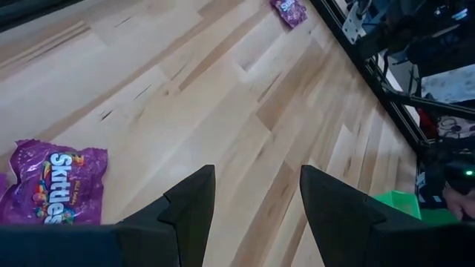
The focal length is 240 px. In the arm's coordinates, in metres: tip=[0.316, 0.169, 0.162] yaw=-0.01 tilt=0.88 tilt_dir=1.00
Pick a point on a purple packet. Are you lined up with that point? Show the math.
Purple packet: pixel (55, 195)
Going straight down, the gripper lands at: (155, 204)
Gap right in the picture ≈ -0.085 m
Gap up in the picture ≈ 0.001 m
Picture right, in the arm's axes = (cos(yaw), sin(yaw)) = (cos(-0.01), sin(-0.01)) = (1.000, -0.010)
Picture up, in the arm's axes = (-sin(yaw), cos(yaw)) = (0.010, 1.000)
Move = gap right × picture right + gap up × picture up = -0.085 × (1.000, -0.010) + 0.001 × (0.010, 1.000) = (-0.085, 0.002) m
New position = tip + move = (0.316, 0.169) + (-0.085, 0.002) = (0.231, 0.171) m
Length of the move = √((-0.085)² + 0.002²) = 0.085 m
Lined up (within 0.02 m)? 0.085 ≥ 0.02, so no
